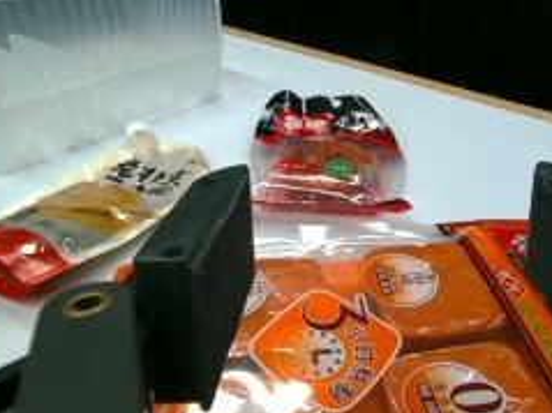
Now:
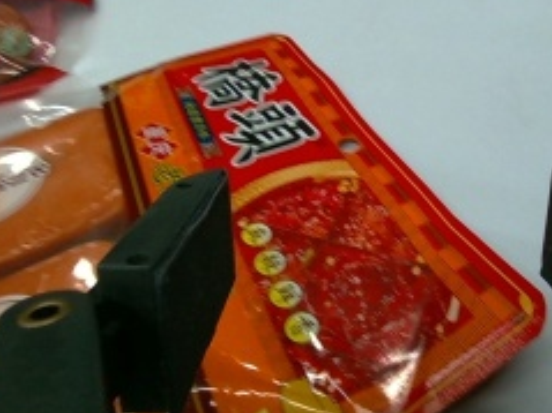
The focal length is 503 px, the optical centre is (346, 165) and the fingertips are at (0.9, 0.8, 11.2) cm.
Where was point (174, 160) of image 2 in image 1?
[525, 299]
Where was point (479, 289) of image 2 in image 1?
out of view
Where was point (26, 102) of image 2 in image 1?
[373, 220]
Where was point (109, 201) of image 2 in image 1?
[492, 315]
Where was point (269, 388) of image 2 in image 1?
out of view
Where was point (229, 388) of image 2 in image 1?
out of view
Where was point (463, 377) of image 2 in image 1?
out of view
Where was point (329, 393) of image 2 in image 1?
out of view
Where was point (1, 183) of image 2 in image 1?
[408, 279]
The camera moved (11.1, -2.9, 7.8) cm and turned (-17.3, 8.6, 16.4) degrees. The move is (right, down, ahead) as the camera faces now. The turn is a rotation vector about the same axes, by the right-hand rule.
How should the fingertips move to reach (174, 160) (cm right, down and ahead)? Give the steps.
Match in image 1: (525, 299)
Lens distortion: small
Without the rotation = (525, 299) rotated by (17.3, -8.6, -16.4) degrees = (449, 102)
Disparity in x = 449 - 174 = 275 px
Pixels from centre = 449 - 346 = 103 px
Depth = (focal length · move right - pixels from centre · move ahead) / disparity = (503 · 11.1 - 103 · 7.8) / 275 = (5583.3 - 803.4) / 275 = 4779.9 / 275 = 17.4 cm
Right of the camera = (x - centre x) · depth / focal length = (174 - 346) · 17.4 / 503 = -5.9 cm
Down from the camera = (y - centre y) · depth / focal length = (160 - 165) · 17.4 / 503 = -0.2 cm
From the fingertips = (right, down, depth) - fingertips = (-5.9, -0.2, 17.4) - (0.9, 0.8, 11.2) = (-6.8, -1.0, 6.2) cm
Would closing now pinch that exact spot? no
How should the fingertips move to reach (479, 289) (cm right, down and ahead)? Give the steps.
Match in image 1: out of view, so can't triangulate
Estimated depth ≈ 13.5 cm
Right of the camera = (x - centre x) · depth / focal length = (479 - 346) · 13.5 / 503 = 3.6 cm
Down from the camera = (y - centre y) · depth / focal length = (289 - 165) · 13.5 / 503 = 3.3 cm
From the fingertips = (right, down, depth) - fingertips = (3.6, 3.3, 13.5) - (0.9, 0.8, 11.2) = (2.7, 2.5, 2.3) cm
Would closing now pinch that exact spot? no
